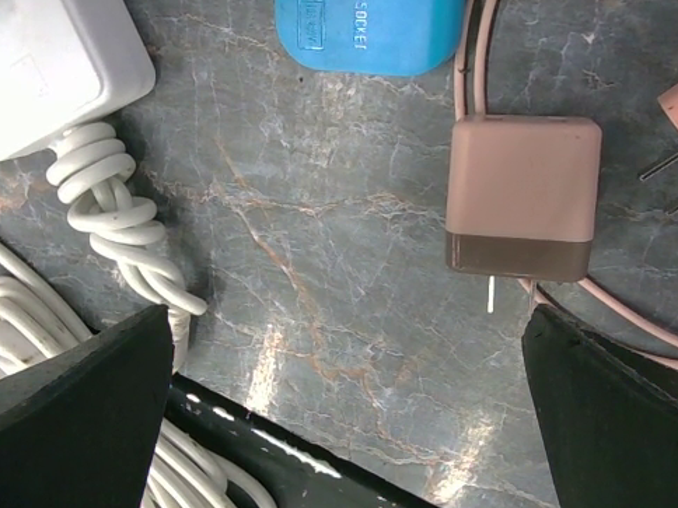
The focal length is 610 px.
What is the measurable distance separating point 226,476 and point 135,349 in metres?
0.186

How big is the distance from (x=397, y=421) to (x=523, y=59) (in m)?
0.149

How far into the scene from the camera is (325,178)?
0.220 meters

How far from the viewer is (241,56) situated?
0.214m

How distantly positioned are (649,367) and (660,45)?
0.106 meters

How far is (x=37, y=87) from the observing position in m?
0.214

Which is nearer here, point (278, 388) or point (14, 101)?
point (14, 101)

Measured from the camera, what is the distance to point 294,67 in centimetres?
20.8

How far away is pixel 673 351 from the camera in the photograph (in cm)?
19.5

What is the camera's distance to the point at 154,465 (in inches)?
11.04

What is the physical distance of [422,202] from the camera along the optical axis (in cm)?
20.9

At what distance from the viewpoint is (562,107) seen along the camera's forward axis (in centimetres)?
18.0

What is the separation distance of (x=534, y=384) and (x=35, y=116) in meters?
0.192

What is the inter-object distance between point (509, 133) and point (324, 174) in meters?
0.076

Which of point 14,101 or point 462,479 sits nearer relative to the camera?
point 14,101

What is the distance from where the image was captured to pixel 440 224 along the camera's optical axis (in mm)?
209

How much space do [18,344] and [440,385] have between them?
18.7 cm

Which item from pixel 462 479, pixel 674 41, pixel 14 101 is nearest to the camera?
pixel 674 41

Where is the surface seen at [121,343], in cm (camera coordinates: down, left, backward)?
(1.7, 4.2, -11.7)

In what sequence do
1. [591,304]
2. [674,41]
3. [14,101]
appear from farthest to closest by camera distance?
[14,101]
[591,304]
[674,41]

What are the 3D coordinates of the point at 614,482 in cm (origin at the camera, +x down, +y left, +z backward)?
(3.7, -4.5, -9.8)

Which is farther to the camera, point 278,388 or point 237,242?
point 278,388

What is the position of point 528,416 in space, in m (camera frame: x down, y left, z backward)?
(0.061, -0.071, -0.225)
